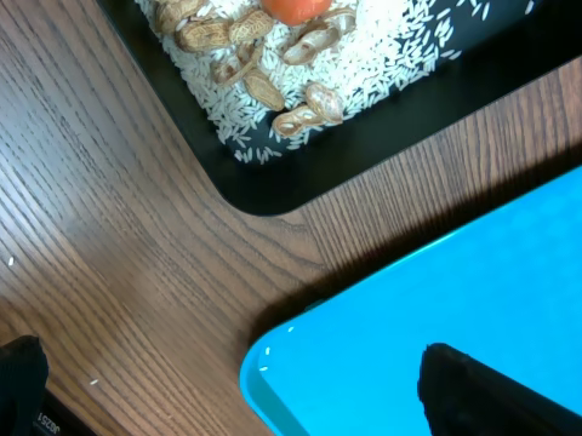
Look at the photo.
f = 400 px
Question: Along the approach direction, how far must the gripper still advance to reach the black tray at (521, 46)?
[1] 0.25 m [2] 0.38 m [3] 0.12 m [4] 0.17 m
Answer: 3

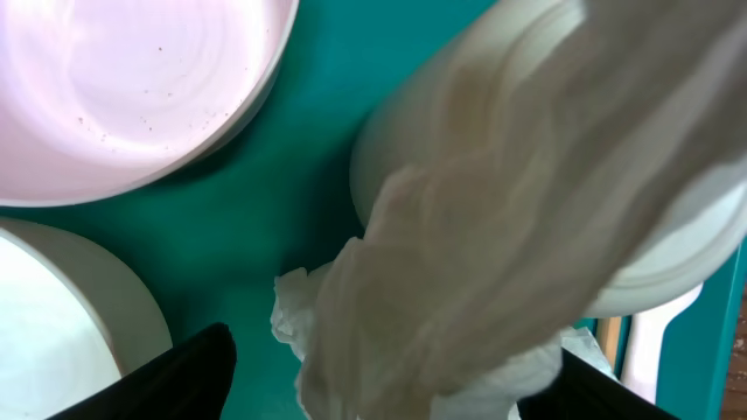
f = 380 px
Question: Along the approach direction, how far must the gripper still advance to reach the bowl at (138, 76)?
[1] 0.06 m [2] 0.17 m [3] 0.12 m [4] 0.09 m
Answer: 1

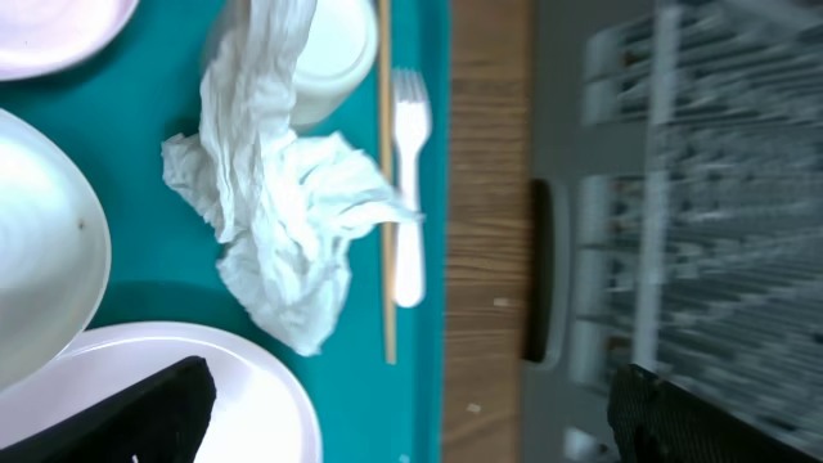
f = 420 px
Question: Along the approach direction, how far must the gripper still advance to reach the white bowl at (55, 242)?
[1] 0.06 m [2] 0.10 m
Answer: 2

